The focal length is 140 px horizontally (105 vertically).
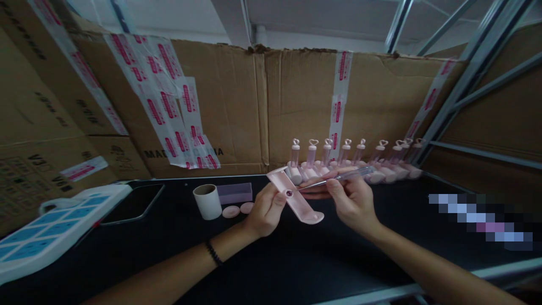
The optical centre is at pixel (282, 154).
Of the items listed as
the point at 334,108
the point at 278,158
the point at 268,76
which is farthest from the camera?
the point at 278,158

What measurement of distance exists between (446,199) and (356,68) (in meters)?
0.560

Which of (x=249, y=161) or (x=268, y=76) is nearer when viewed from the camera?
(x=268, y=76)

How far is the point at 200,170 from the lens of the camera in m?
0.497

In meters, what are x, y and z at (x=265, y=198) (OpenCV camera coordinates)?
(-0.029, 0.099, 0.232)

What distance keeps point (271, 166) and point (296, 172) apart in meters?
0.126

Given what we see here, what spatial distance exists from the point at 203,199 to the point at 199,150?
247 mm

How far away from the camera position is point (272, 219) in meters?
0.211

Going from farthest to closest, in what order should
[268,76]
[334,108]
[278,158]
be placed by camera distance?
[278,158], [334,108], [268,76]

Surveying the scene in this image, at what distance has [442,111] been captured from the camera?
50.8 centimetres

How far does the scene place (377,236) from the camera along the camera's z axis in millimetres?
189

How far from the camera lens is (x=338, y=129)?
1.621 ft

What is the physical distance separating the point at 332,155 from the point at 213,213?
1.521 feet

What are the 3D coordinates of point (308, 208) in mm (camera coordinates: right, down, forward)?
(45, 125, 240)

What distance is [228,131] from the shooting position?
0.431 metres

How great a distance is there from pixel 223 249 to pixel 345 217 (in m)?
0.185

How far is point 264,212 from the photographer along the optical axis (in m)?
0.220

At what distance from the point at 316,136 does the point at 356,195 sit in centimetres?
34.1

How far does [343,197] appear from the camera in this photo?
0.199 metres

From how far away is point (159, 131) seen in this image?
0.405 m

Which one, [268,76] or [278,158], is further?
[278,158]

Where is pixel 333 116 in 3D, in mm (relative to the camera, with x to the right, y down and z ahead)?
(171, -168, 465)
